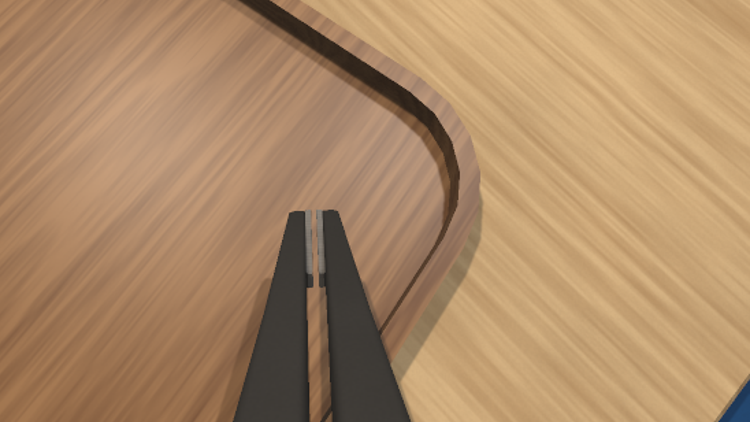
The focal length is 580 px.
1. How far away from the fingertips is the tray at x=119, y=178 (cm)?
7.3 cm.
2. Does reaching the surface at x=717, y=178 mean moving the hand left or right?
Right.
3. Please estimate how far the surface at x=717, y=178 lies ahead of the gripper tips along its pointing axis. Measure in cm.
3.9 cm.
